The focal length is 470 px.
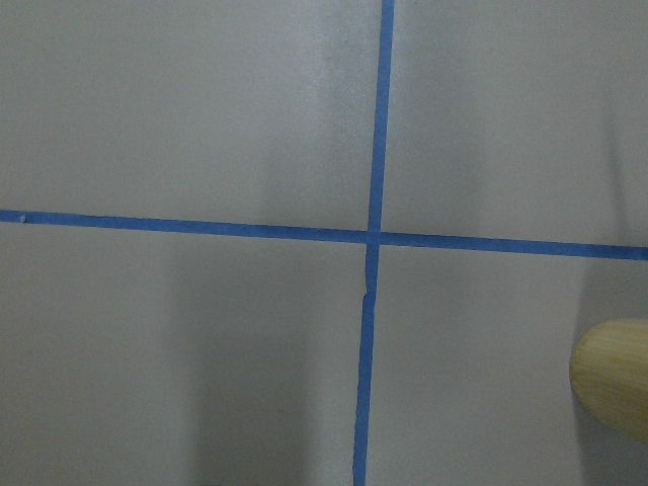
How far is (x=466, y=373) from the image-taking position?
1.182 ft

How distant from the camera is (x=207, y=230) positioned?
374 millimetres

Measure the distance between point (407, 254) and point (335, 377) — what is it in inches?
4.37

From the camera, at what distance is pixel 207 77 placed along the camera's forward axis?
38.2 cm

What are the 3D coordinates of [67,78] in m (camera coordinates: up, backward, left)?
(0.135, -0.386, 0.213)

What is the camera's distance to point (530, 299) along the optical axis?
0.363 meters

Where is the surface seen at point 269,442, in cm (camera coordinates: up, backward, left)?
(-15.6, -36.1, 4.2)

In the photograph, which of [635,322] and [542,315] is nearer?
[635,322]

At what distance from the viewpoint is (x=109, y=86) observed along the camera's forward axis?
0.384 metres

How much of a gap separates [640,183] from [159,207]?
382 mm

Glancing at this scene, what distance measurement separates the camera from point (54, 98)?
38.5cm

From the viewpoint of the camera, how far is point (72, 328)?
371 millimetres

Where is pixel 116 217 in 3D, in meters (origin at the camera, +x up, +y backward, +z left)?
(0.019, -0.376, 0.167)

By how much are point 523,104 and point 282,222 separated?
0.214 m

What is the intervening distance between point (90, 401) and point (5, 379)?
0.236 feet

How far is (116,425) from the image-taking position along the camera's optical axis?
0.365 metres

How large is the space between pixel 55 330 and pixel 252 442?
0.181 metres

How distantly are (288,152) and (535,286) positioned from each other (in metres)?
0.221

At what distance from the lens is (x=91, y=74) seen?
0.386 meters

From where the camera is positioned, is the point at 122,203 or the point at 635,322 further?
the point at 122,203

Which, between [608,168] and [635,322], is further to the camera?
[608,168]
